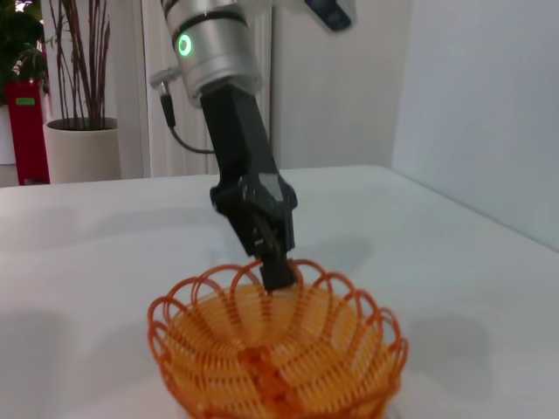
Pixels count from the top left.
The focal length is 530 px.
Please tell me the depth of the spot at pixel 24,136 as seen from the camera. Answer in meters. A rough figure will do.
3.19 meters
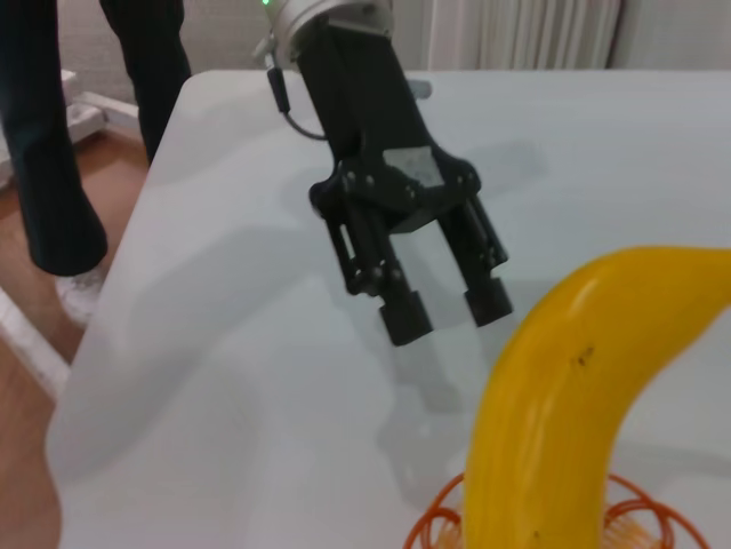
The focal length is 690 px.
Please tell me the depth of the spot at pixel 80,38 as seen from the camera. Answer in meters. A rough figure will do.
1.96 meters
